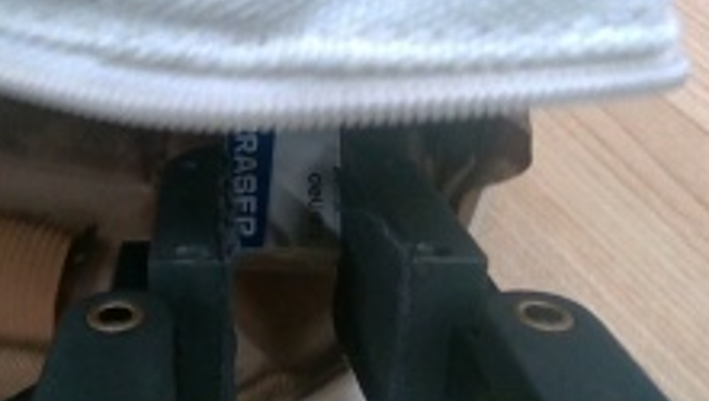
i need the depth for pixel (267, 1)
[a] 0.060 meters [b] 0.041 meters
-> a
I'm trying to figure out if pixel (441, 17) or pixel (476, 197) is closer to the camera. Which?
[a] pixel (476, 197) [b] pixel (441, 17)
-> b
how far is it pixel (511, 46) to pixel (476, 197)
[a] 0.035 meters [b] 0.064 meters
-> a
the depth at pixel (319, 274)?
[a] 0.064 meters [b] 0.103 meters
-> b
